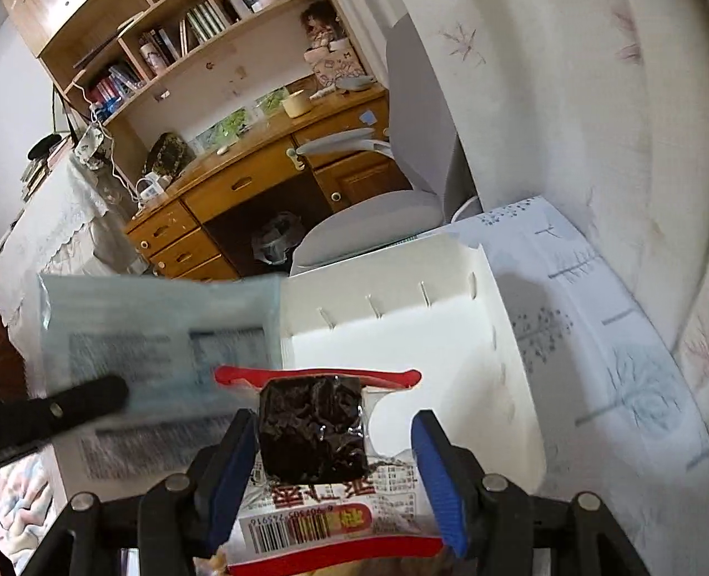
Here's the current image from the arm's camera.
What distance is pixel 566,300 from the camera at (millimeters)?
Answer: 314 millimeters
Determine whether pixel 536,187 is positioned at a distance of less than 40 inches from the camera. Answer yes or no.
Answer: yes
